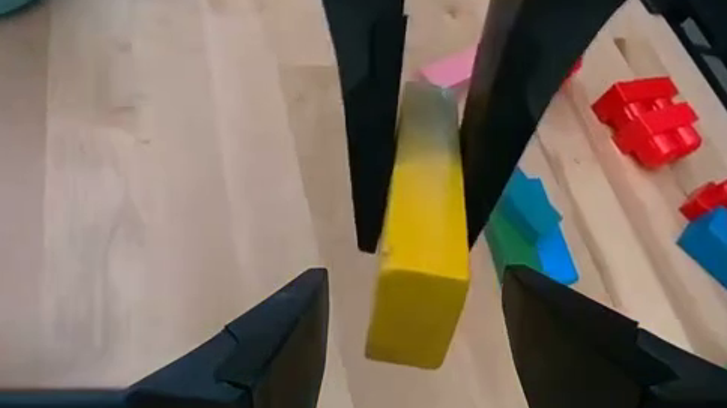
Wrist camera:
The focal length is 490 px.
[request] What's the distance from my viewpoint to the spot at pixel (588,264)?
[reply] around 327 mm
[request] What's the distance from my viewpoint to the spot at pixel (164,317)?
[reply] around 247 mm
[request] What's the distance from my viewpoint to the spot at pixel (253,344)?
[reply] around 69 mm
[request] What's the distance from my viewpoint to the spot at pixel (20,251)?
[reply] around 245 mm
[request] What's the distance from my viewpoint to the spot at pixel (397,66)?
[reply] around 93 mm
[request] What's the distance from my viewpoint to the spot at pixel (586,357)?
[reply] around 70 mm
